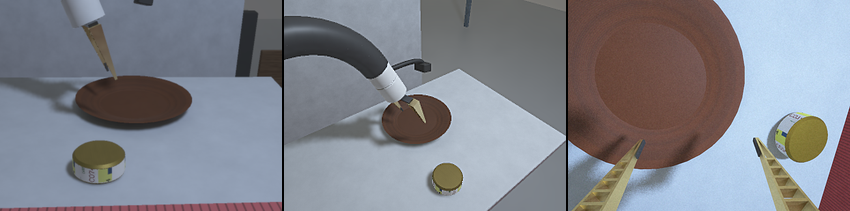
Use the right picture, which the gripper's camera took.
if the hand moves 10 cm straight ahead, does it still fall short of the can
(A) No
(B) Yes
=> (A) No
How far should you strafe to line up with the can?
(A) right by 16.1 cm
(B) left by 16.1 cm
=> (A) right by 16.1 cm
